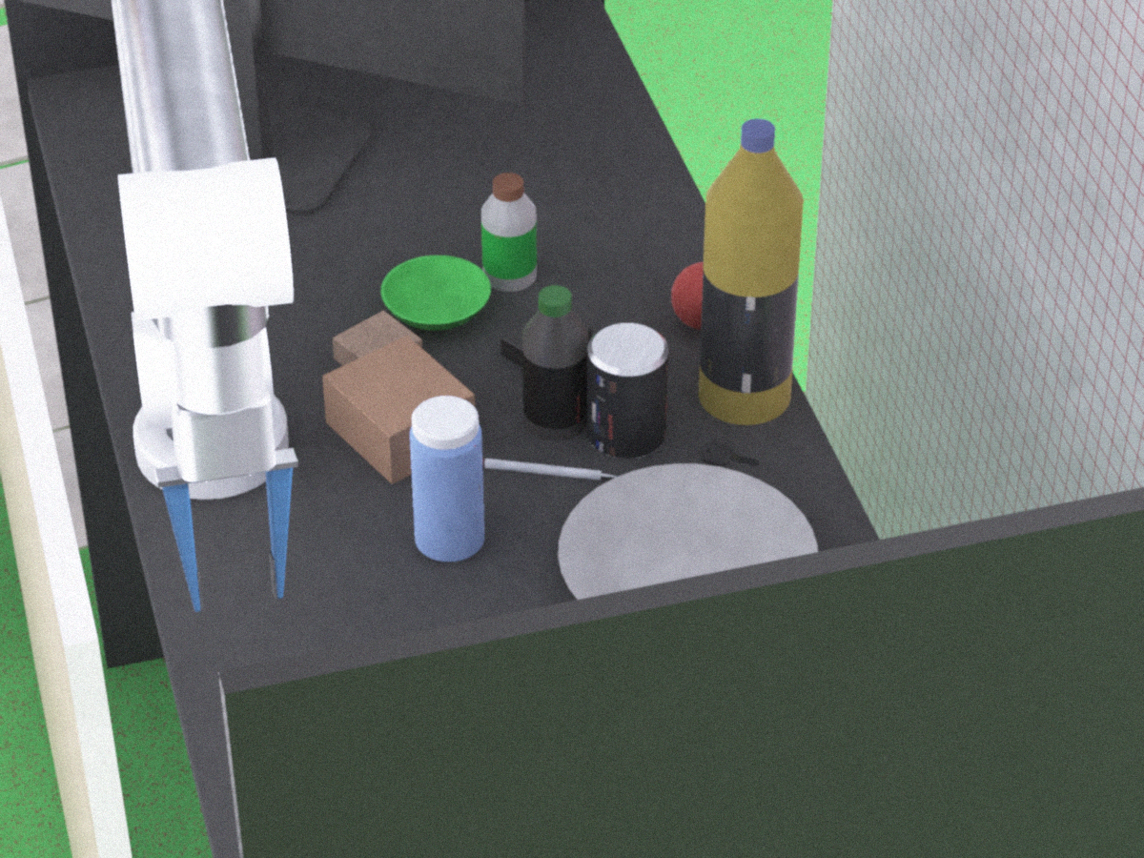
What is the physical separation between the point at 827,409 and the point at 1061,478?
78.2 centimetres

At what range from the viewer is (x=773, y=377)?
2710 millimetres

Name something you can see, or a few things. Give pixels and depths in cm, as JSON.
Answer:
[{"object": "bowl", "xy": [436, 292], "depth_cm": 288.3}, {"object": "pen", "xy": [546, 469], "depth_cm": 268.3}]

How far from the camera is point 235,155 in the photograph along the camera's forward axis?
217.3cm

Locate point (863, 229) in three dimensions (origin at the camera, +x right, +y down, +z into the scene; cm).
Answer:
(34.7, -23.8, 346.4)

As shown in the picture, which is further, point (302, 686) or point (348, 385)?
point (348, 385)

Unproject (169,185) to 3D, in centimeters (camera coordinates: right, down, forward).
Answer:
(-29.4, -17.8, 212.5)

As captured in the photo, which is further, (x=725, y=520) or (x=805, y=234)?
(x=805, y=234)

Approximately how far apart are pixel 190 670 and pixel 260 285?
0.494 meters

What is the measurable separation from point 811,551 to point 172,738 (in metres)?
1.349

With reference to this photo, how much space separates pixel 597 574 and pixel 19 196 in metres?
1.499

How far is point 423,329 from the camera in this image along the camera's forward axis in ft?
9.273

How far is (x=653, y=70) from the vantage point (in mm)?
4789

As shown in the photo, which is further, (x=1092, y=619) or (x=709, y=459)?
(x=709, y=459)

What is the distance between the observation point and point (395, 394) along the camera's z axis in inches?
105.64

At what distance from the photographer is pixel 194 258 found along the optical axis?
211.2 cm

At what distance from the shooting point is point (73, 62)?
3167mm

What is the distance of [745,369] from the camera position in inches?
106.10
